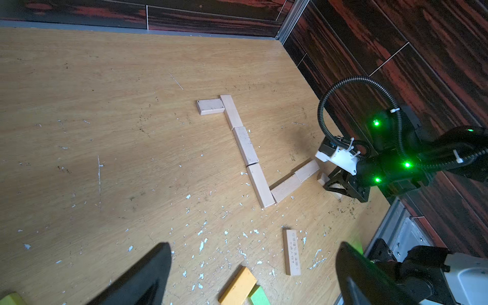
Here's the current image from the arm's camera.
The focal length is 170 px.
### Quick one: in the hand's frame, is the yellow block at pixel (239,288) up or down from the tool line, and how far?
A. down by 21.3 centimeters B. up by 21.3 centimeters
A. down by 21.3 centimeters

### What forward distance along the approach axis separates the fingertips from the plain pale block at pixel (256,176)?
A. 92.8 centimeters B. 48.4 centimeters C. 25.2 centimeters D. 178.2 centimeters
C. 25.2 centimeters

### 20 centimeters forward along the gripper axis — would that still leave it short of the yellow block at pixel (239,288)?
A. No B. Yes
A. No

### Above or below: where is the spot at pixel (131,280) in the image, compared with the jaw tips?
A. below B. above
A. below

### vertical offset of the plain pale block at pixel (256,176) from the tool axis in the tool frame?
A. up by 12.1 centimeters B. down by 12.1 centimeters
B. down by 12.1 centimeters

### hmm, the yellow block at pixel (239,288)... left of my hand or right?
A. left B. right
A. left

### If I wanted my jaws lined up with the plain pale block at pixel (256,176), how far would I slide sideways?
Right by 1.5 centimeters.

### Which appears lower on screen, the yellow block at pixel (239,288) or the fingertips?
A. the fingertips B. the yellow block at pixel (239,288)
B. the yellow block at pixel (239,288)

